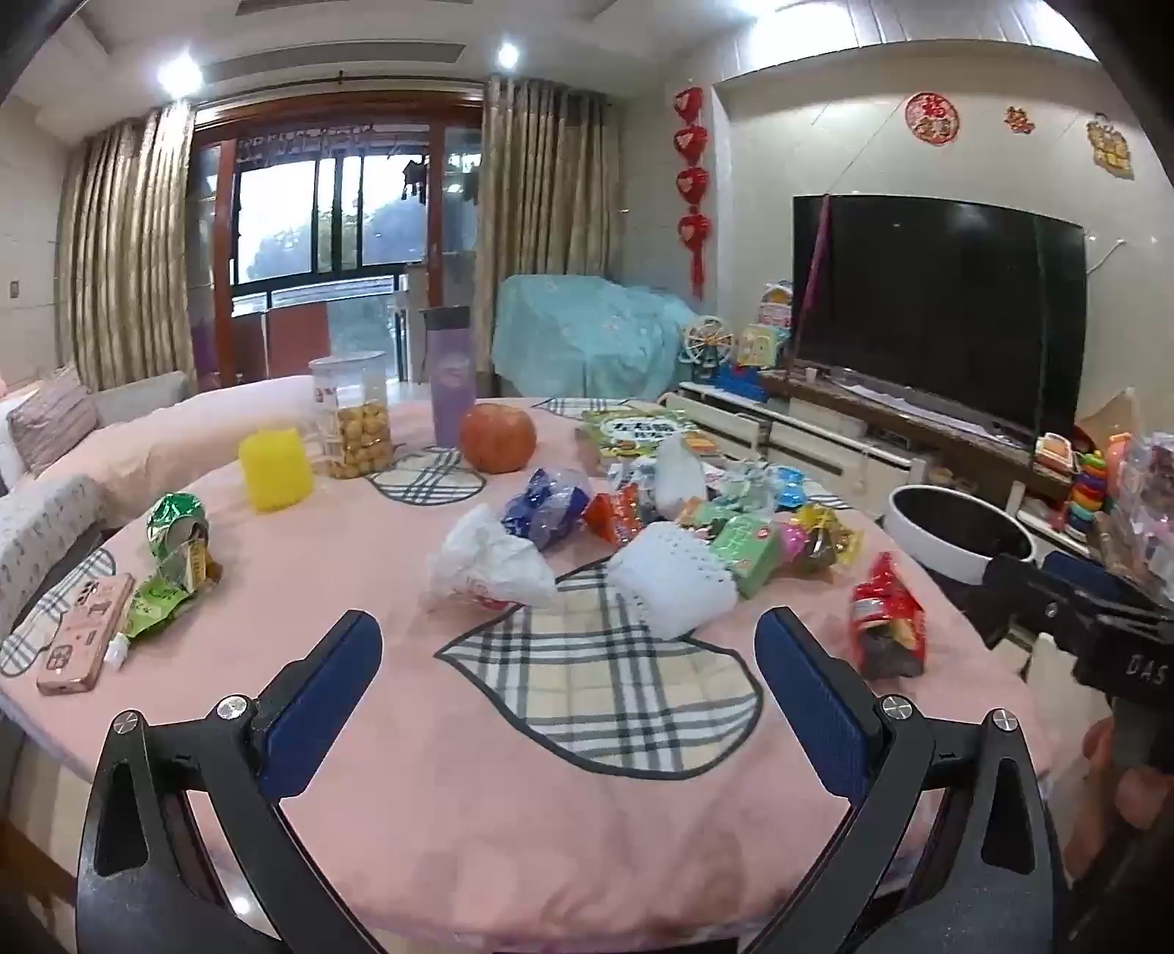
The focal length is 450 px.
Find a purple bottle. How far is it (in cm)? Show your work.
Location: (450, 326)
Endpoints: (428, 378), (475, 375)
Span in the image = sqrt((475 - 428)**2 + (378 - 375)**2) = 47 px
True span ~ 6.4 cm
Depth = focal length * true span / span in the image = 450 * 6.4 / 47 = 61.3 cm
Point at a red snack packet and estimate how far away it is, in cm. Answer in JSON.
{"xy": [886, 624], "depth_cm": 21.0}
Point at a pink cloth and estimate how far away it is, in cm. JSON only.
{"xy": [446, 826], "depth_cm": 14.9}
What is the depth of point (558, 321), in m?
2.127
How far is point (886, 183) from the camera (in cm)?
115.1
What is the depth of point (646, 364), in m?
1.996
